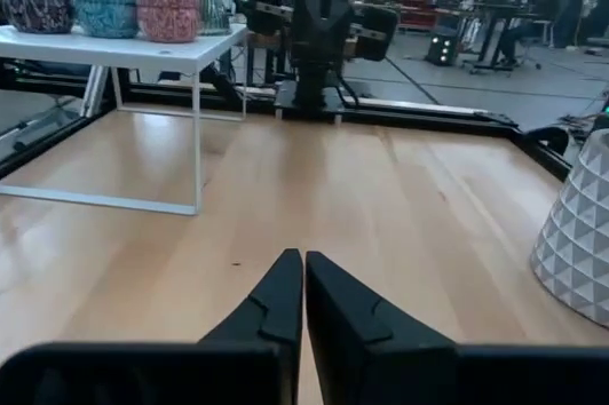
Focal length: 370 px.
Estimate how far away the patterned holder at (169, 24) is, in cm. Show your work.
True span: about 5.5 cm
Opposite edges: (139, 21), (197, 21)
Span in the image = 197 - 139 = 58 px
Distance = focal length * true span / span in the image = 370 * 5.5 / 58 = 35.1 cm
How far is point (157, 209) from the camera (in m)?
0.382
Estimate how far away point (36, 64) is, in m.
0.734
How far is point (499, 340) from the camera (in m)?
0.265
